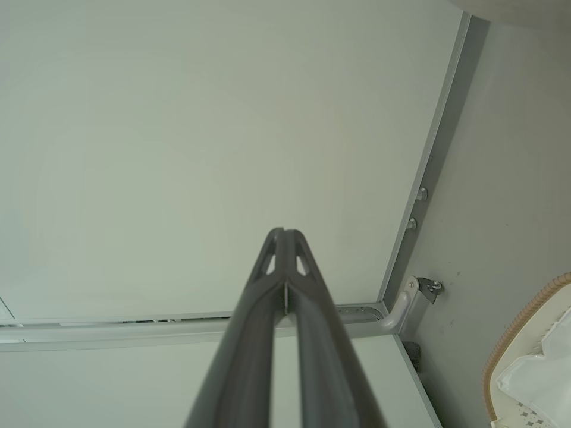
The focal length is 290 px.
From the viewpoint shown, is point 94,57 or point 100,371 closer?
point 94,57

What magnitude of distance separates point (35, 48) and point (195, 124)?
1.044 feet

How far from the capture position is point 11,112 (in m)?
0.552

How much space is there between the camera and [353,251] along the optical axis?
0.868m

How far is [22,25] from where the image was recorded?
48.8cm

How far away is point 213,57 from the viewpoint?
1.854 feet

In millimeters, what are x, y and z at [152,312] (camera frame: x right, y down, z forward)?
(-415, 311, 895)

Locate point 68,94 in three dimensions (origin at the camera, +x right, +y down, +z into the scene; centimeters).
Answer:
(-43.4, -23.8, 55.6)

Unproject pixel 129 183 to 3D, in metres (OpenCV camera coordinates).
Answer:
(-0.364, -0.070, 0.669)

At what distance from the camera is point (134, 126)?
0.608 meters

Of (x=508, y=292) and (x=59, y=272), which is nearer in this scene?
(x=508, y=292)

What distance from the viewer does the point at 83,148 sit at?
612 mm

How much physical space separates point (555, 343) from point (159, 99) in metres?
0.769

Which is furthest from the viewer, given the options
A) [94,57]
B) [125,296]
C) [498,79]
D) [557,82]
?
[125,296]

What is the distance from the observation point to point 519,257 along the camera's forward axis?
54.9 cm

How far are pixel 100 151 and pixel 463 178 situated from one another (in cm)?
82.8

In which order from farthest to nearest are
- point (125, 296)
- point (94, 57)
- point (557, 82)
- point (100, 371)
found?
point (125, 296)
point (100, 371)
point (94, 57)
point (557, 82)

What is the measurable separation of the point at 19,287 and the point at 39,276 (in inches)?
2.99

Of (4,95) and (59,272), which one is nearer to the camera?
(4,95)

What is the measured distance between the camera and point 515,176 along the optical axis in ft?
1.814

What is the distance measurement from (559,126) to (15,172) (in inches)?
41.57

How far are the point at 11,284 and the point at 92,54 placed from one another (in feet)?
2.219

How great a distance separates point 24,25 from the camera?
48.8 cm
